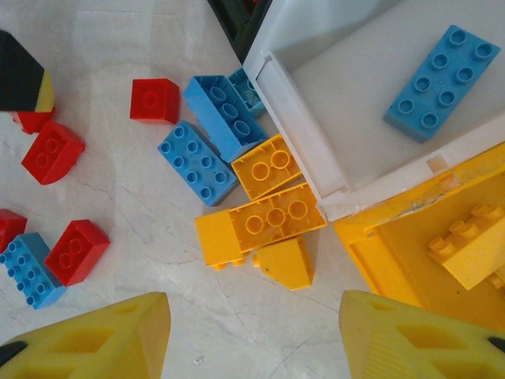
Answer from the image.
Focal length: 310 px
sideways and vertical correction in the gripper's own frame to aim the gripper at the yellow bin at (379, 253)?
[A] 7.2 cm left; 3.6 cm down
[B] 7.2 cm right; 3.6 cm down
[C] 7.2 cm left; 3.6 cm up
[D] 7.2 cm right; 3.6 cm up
B
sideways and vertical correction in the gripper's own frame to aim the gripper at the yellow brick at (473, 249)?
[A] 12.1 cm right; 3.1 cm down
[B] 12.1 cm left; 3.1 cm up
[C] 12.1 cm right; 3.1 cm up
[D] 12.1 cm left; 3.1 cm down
A
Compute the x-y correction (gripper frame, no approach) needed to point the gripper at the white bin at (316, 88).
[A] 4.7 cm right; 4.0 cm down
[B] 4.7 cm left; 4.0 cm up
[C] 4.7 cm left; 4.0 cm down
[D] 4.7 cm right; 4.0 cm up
D
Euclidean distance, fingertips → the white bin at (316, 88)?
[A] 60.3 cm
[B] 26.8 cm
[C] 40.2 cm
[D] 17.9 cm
D
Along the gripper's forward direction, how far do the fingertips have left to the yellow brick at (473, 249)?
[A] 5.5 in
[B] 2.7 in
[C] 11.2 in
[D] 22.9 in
B
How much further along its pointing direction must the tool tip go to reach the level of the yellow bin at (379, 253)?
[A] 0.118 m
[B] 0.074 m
B
